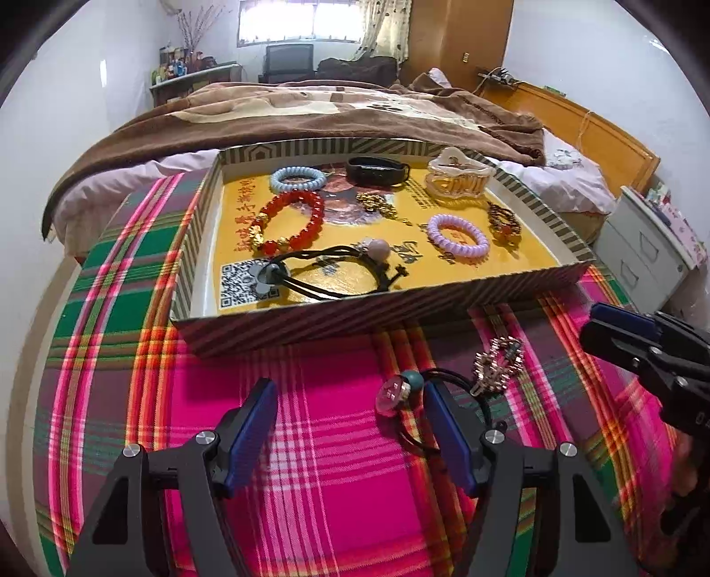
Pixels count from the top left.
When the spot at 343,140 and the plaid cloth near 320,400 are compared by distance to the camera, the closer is the plaid cloth near 320,400.
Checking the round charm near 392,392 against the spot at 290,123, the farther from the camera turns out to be the spot at 290,123.
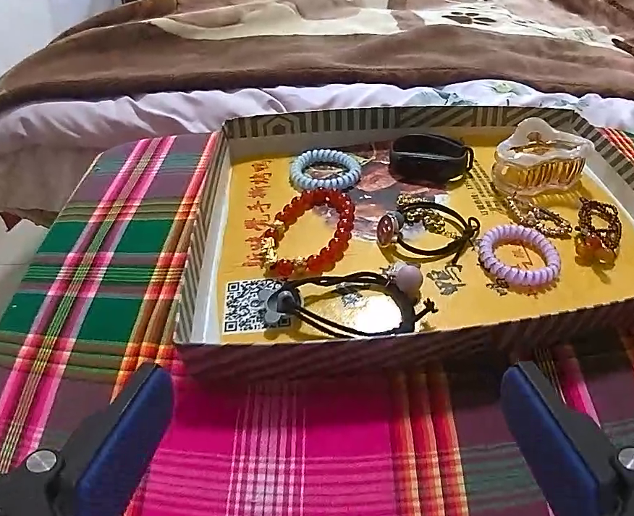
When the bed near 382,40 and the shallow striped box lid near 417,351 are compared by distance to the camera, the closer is the shallow striped box lid.
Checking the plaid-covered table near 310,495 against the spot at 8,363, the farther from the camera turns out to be the spot at 8,363.
